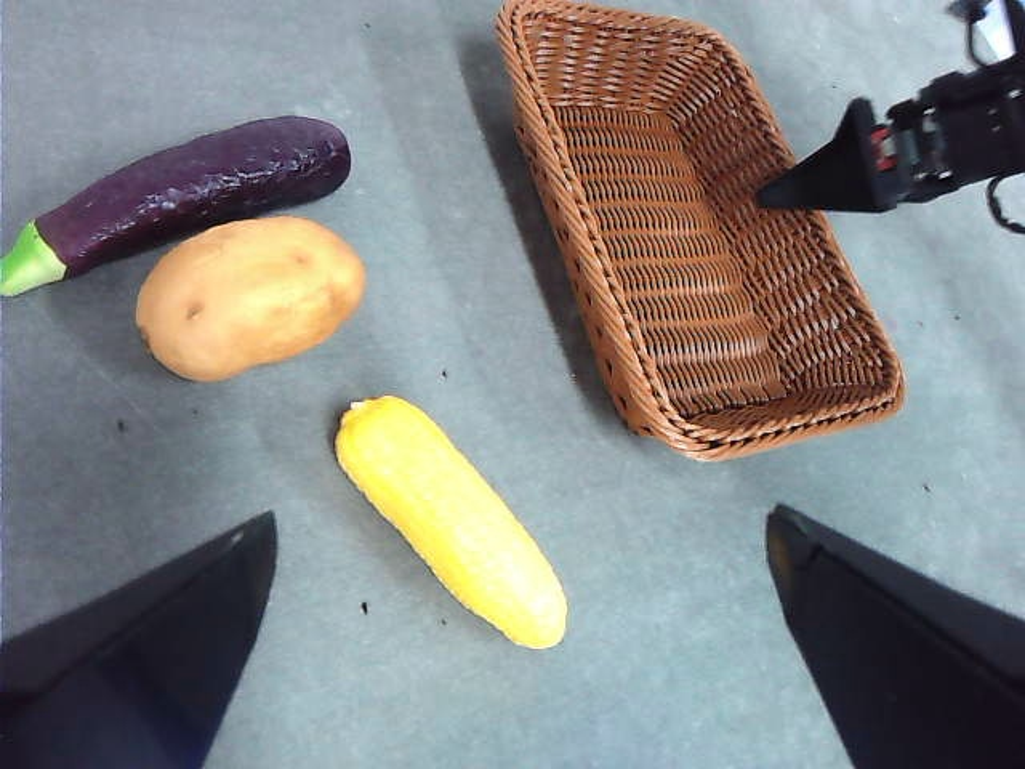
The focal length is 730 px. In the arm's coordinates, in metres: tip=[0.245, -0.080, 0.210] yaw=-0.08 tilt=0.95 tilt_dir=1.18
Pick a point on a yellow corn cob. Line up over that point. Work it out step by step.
Yellow corn cob: pixel (452, 516)
Going straight down, the gripper lands at: (326, 686)
Gap right in the image: about 0.036 m
Gap up in the image: about 0.062 m
Image right, in the arm's axes = (cos(yaw), sin(yaw)) = (cos(-0.08), sin(-0.08)) = (0.997, -0.080)
Image up, in the arm's axes = (-sin(yaw), cos(yaw)) = (0.080, 0.997)
Move = gap right * image right + gap up * image up = 0.036 * (0.997, -0.080) + 0.062 * (0.080, 0.997) = (0.041, 0.059) m
Target = tip + move = (0.245, -0.080) + (0.041, 0.059) = (0.286, -0.021) m
Length of the move = sqrt(0.041^2 + 0.059^2) = 0.072 m
Lined up to begin with (within 0.02 m)? 0.072 >= 0.02, so no
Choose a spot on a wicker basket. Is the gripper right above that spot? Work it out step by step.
Wicker basket: pixel (673, 417)
Going straight down, the gripper lands at: (326, 686)
Gap right in the image: about 0.135 m
Gap up in the image: about 0.118 m
Image right, in the arm's axes = (cos(yaw), sin(yaw)) = (cos(-0.08), sin(-0.08)) = (0.997, -0.080)
Image up, in the arm's axes = (-sin(yaw), cos(yaw)) = (0.080, 0.997)
Move = gap right * image right + gap up * image up = 0.135 * (0.997, -0.080) + 0.118 * (0.080, 0.997) = (0.144, 0.107) m
Target = tip + move = (0.245, -0.080) + (0.144, 0.107) = (0.389, 0.027) m
Length of the move = sqrt(0.144^2 + 0.107^2) = 0.179 m
Lined up (within 0.02 m)? 0.179 >= 0.02, so no
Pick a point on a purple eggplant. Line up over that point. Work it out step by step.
Purple eggplant: pixel (194, 191)
Going straight down, the gripper lands at: (326, 686)
Gap right in the image: about -0.092 m
Gap up in the image: about 0.194 m
Image right, in the arm's axes = (cos(yaw), sin(yaw)) = (cos(-0.08), sin(-0.08)) = (0.997, -0.080)
Image up, in the arm's axes = (-sin(yaw), cos(yaw)) = (0.080, 0.997)
Move = gap right * image right + gap up * image up = -0.092 * (0.997, -0.080) + 0.194 * (0.080, 0.997) = (-0.076, 0.201) m
Target = tip + move = (0.245, -0.080) + (-0.076, 0.201) = (0.169, 0.121) m
Length of the move = sqrt((-0.076)^2 + 0.201^2) = 0.215 m
Lined up to begin with (within 0.02 m)? 0.215 >= 0.02, so no
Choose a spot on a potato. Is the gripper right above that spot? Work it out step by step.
Potato: pixel (249, 295)
Going straight down, the gripper lands at: (326, 686)
Gap right in the image: about -0.059 m
Gap up in the image: about 0.135 m
Image right, in the arm's axes = (cos(yaw), sin(yaw)) = (cos(-0.08), sin(-0.08)) = (0.997, -0.080)
Image up, in the arm's axes = (-sin(yaw), cos(yaw)) = (0.080, 0.997)
Move = gap right * image right + gap up * image up = -0.059 * (0.997, -0.080) + 0.135 * (0.080, 0.997) = (-0.048, 0.139) m
Target = tip + move = (0.245, -0.080) + (-0.048, 0.139) = (0.197, 0.059) m
Length of the move = sqrt((-0.048)^2 + 0.139^2) = 0.147 m
Lined up (within 0.02 m)? 0.147 >= 0.02, so no
